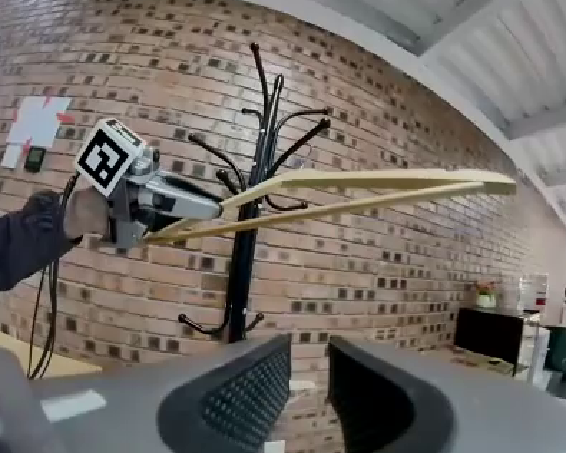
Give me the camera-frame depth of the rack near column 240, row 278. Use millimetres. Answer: Around 474 mm.
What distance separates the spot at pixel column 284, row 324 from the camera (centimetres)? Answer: Approximately 74.6 cm.
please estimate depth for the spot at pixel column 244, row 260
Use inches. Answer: Estimated at 19.0 in.
